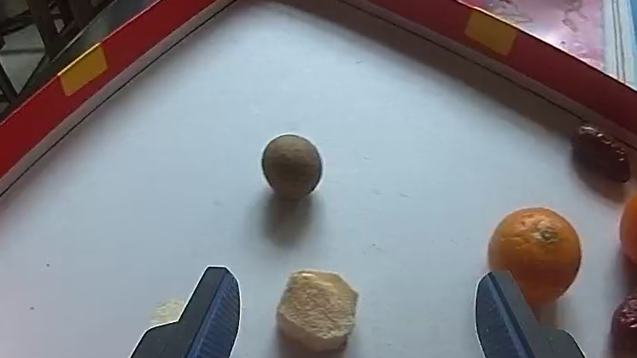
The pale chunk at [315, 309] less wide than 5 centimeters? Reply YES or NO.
YES
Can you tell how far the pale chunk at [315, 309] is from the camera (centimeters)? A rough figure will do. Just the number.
16
